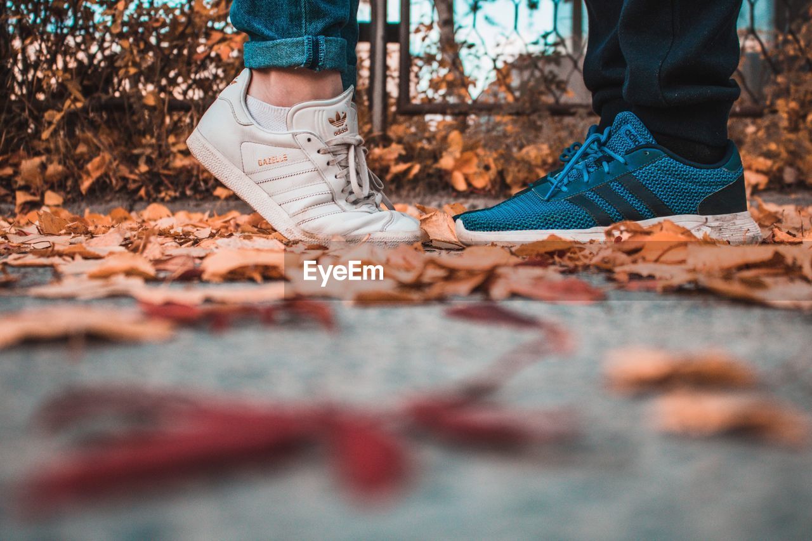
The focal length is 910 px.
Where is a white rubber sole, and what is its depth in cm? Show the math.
Position in the image: (693, 223)
Edge pixels: (457, 236), (757, 226)
Apparent span = √((757 - 457)² + (236 - 226)²) = 300 px
True span ≈ 29.5 cm
Distance from the camera = focal length · true span / apparent span = 910 · 29.5 / 300 = 89.5 cm
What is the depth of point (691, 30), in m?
0.87
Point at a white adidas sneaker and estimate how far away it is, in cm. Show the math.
Position in the image: (299, 170)
Edge pixels: (203, 115), (420, 236)
Apparent span = √((420 - 203)² + (236 - 115)²) = 248 px
True span ≈ 24.5 cm
Distance from the camera = focal length · true span / apparent span = 910 · 24.5 / 248 = 89.9 cm
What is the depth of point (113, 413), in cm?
46.3
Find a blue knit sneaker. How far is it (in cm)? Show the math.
Position in the image: (620, 193)
Edge pixels: (454, 217), (744, 180)
Apparent span = √((744 - 454)² + (217 - 180)²) = 292 px
True span ≈ 28.7 cm
Distance from the camera = focal length · true span / apparent span = 910 · 28.7 / 292 = 89.4 cm
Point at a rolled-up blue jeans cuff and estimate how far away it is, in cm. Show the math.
Position in the image: (298, 52)
Edge pixels: (243, 54), (346, 52)
Apparent span = √((346 - 243)² + (54 - 52)²) = 103 px
True span ≈ 9.9 cm
Distance from the camera = focal length · true span / apparent span = 910 · 9.9 / 103 = 87.5 cm
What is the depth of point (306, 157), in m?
0.90
